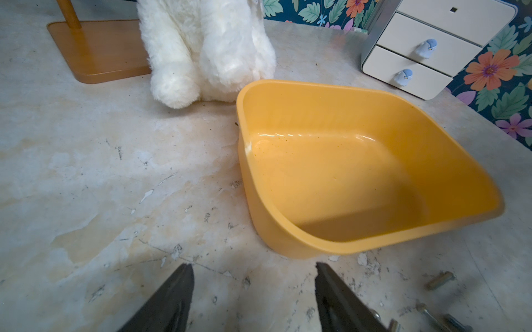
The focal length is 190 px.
**0.01m forward along the gripper axis — would that still leave it short of the screw seen at (451, 322)? True or false?**
true

**How much more forward travel do the fingers need to be level with the plush dog seen at (207, 44) (meters)? Just the number.**
0.110

**What's the image-vertical offset of the screw seen at (451, 322) from the gripper's line in the wrist camera (meters)? Just the number. Use signs: + is up.**
-0.095

**Do the fingers need to come up or go down in the wrist cam's view to aim at the plush dog seen at (207, 44)?**
up

